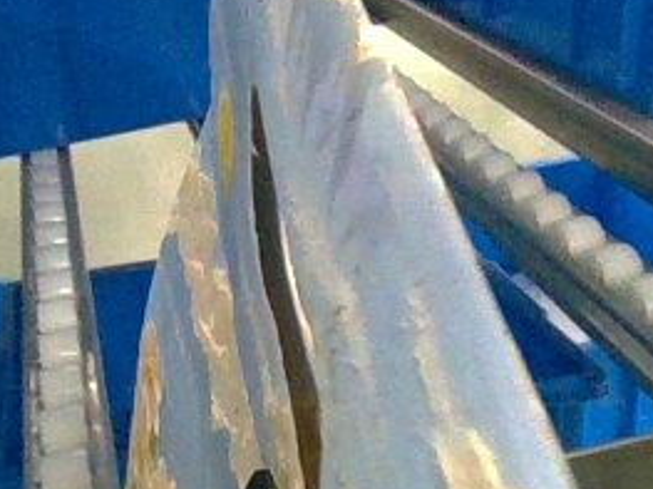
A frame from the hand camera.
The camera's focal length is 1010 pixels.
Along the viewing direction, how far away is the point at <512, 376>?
Approx. 7.4 centimetres
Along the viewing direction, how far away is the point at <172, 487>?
Approx. 15.6 centimetres
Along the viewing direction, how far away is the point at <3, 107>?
Approx. 72.1 centimetres
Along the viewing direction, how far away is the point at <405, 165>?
Approx. 7.9 centimetres
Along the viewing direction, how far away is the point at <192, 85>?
Approx. 76.6 centimetres
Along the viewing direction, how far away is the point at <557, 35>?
Approx. 72.8 centimetres
